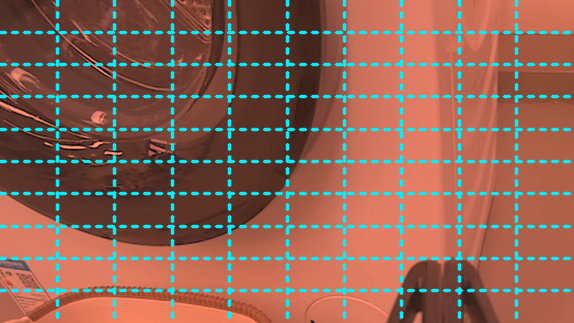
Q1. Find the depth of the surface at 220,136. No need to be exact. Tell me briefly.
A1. Measured from the camera, the surface at 220,136 is 45cm away.

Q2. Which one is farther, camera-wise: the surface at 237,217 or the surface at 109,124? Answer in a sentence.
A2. Checking the surface at 237,217 against the surface at 109,124, the farther from the camera turns out to be the surface at 109,124.

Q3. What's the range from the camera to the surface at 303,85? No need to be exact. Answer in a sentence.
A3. The surface at 303,85 has a depth from the camera of 37cm.

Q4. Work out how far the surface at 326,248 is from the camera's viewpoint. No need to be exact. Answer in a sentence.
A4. The estimated depth of the surface at 326,248 from the camera is 51cm.

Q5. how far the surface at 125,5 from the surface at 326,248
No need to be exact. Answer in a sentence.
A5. Measured in 3D, the distance from the surface at 125,5 to the surface at 326,248 is 28cm.

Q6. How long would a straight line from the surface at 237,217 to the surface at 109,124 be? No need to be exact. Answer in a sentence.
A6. Taking depth into account, the surface at 237,217 and the surface at 109,124 are 16cm apart.

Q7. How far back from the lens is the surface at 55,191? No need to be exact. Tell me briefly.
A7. The camera is separated from the surface at 55,191 by 57cm.

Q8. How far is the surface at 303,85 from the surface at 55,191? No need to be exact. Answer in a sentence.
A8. The segment joining the surface at 303,85 and the surface at 55,191 has a length of 30cm.

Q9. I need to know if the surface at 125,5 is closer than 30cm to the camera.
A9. no

